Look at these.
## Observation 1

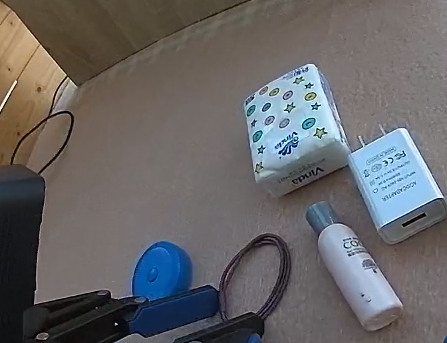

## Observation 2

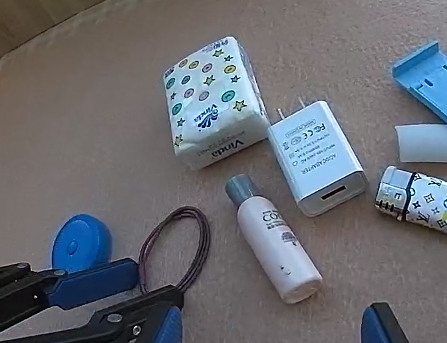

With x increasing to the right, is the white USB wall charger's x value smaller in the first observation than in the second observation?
no

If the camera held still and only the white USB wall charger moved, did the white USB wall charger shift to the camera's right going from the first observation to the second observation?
no

